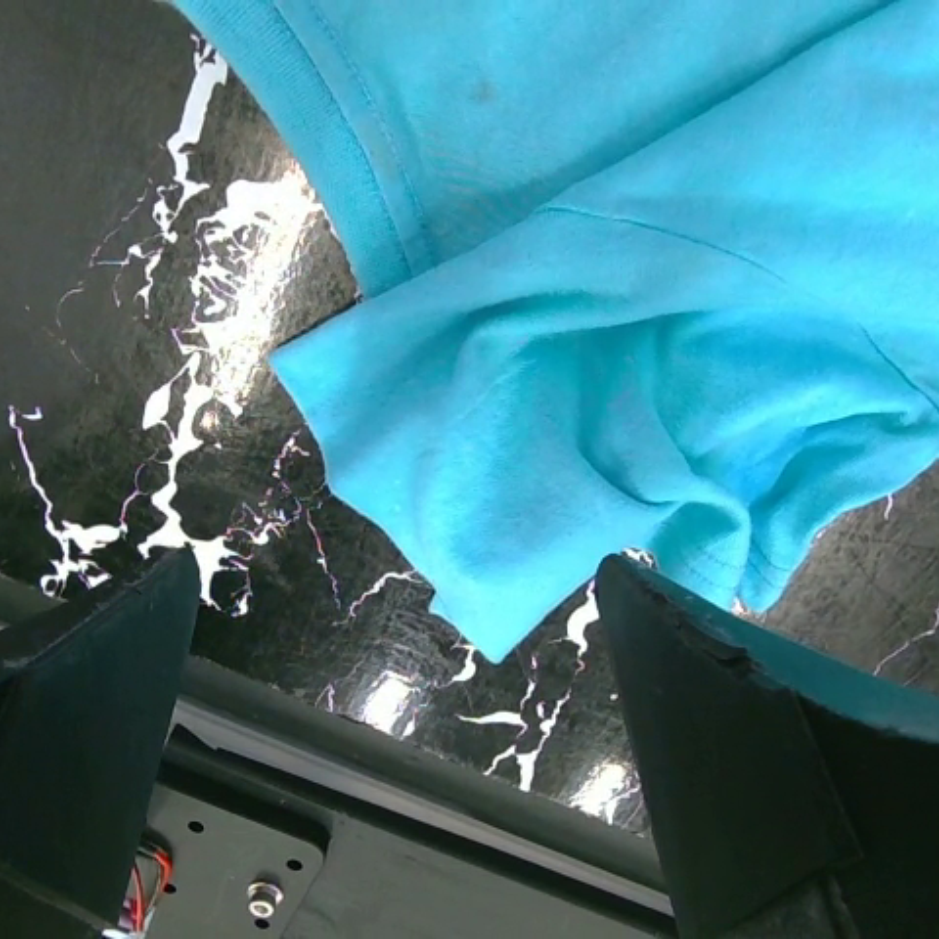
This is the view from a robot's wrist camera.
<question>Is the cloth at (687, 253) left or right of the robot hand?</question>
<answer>right</answer>
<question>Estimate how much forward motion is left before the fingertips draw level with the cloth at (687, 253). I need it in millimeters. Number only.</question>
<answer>68</answer>
